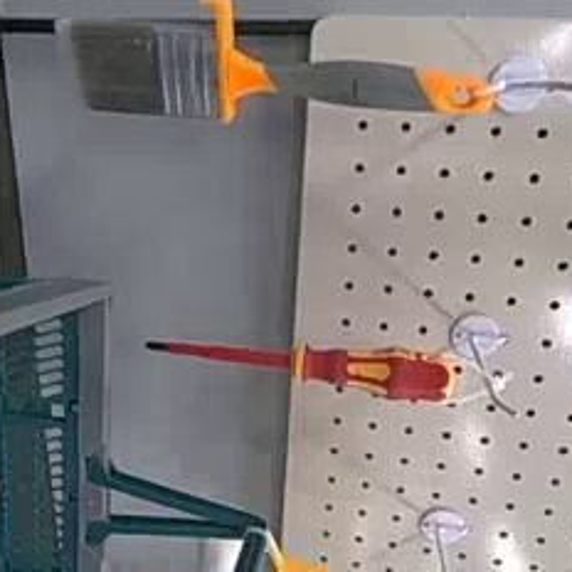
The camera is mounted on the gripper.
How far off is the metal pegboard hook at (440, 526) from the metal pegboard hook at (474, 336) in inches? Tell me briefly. That's roughly 6.9 inches.
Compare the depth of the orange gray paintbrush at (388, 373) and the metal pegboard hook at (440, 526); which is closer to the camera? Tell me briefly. The orange gray paintbrush is the nearer one.
